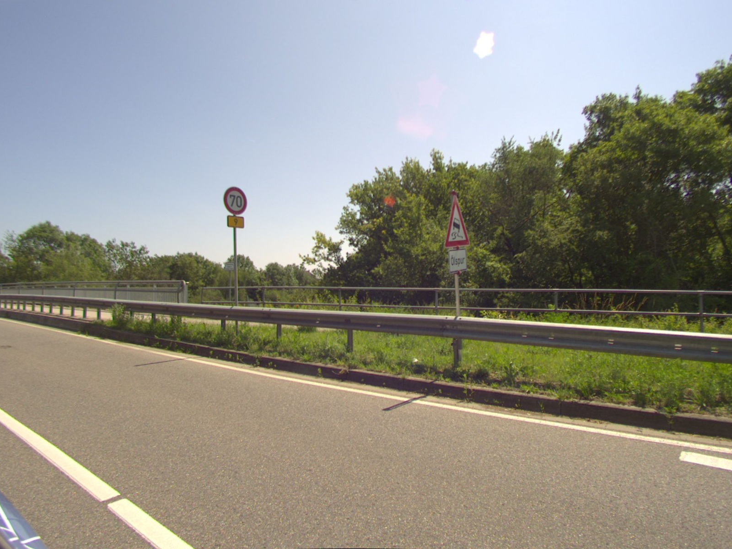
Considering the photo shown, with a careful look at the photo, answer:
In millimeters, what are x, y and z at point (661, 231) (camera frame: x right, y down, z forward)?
(12128, -1726, 19042)

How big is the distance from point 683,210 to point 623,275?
4.86 meters

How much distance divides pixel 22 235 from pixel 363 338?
58.4m

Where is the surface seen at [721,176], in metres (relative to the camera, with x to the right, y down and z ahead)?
(13.60, -3.65, 17.77)

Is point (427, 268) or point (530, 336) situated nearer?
point (530, 336)

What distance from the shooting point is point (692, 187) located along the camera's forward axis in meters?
19.9

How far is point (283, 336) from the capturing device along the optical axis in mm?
9321

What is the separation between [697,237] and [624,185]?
13.0ft

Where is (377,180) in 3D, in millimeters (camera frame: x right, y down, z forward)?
(763, -5978, 29845)

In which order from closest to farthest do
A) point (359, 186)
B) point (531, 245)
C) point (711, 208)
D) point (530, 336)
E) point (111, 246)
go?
1. point (530, 336)
2. point (711, 208)
3. point (531, 245)
4. point (359, 186)
5. point (111, 246)

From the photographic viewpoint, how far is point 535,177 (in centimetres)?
2274

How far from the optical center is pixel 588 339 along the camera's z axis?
5.63 metres

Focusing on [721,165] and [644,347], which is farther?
[721,165]

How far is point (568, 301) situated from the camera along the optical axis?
2094 centimetres

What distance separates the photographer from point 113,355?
932cm

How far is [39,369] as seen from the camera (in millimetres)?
7830

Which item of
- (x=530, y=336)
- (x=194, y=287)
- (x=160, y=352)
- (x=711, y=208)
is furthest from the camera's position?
(x=194, y=287)

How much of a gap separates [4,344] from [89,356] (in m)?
3.86

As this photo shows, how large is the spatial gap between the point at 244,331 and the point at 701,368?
8.20m

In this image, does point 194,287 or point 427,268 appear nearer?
point 427,268

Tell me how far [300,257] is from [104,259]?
4159 cm

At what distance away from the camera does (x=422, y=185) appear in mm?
29549

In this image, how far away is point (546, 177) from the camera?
2258 centimetres
